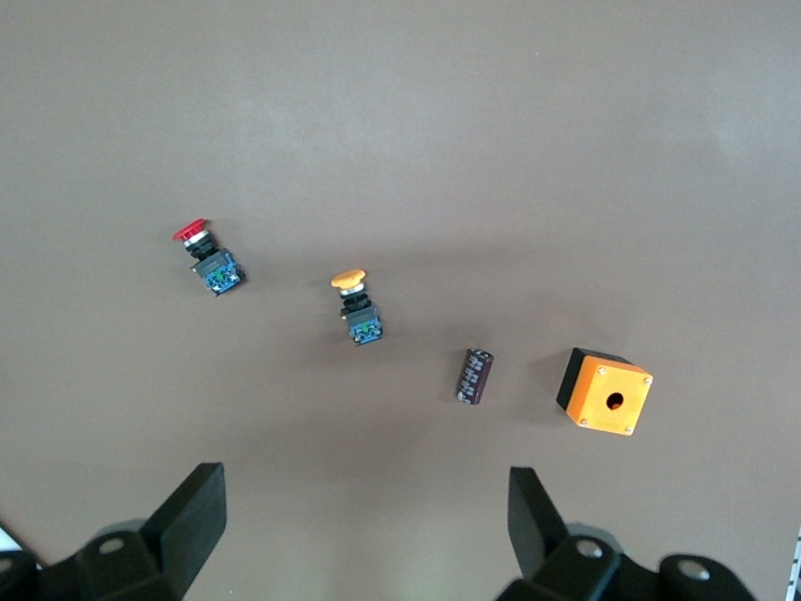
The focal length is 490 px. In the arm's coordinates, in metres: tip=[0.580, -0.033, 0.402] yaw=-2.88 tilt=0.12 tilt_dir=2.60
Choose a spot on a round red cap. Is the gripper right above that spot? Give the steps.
Round red cap: at (195, 226)
Going straight down, the gripper lands at: (360, 287)
Gap right in the picture ≈ -0.168 m
Gap up in the picture ≈ 0.071 m
Picture right, in the arm's axes = (cos(yaw), sin(yaw)) = (cos(-2.88), sin(-2.88)) = (-0.966, -0.259)
Picture up, in the arm's axes = (-sin(yaw), cos(yaw)) = (0.259, -0.966)
Move = gap right × picture right + gap up × picture up = -0.168 × (-0.966, -0.259) + 0.071 × (0.259, -0.966) = (0.181, -0.025) m
Goal = tip + move = (0.580, -0.033) + (0.181, -0.025) = (0.761, -0.058) m
Distance to move = √(0.181² + (-0.025)²) = 0.183 m
Lined up (within 0.02 m)? 0.183 ≥ 0.02, so no
